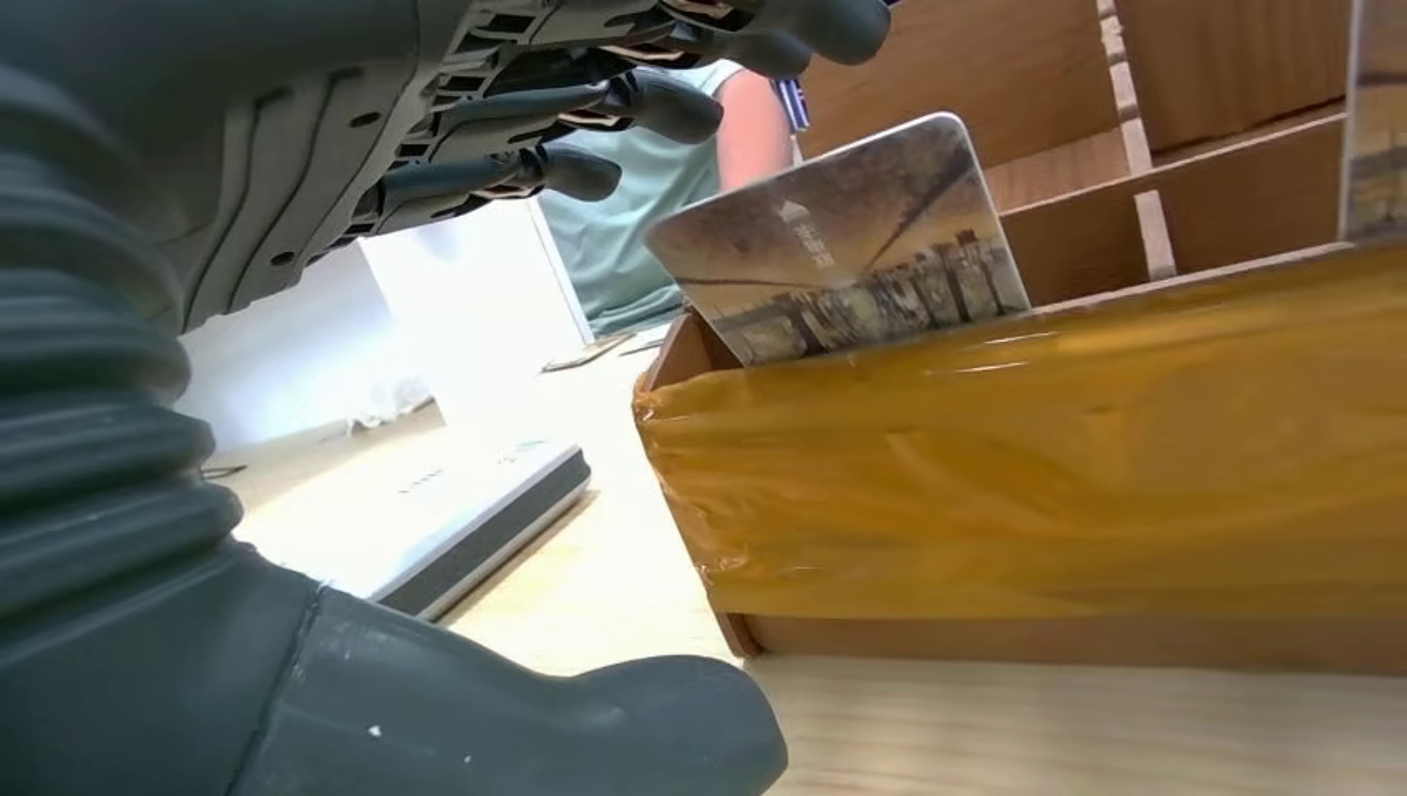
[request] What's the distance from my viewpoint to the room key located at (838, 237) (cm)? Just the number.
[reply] 11.0
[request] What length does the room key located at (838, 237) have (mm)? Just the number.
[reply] 52
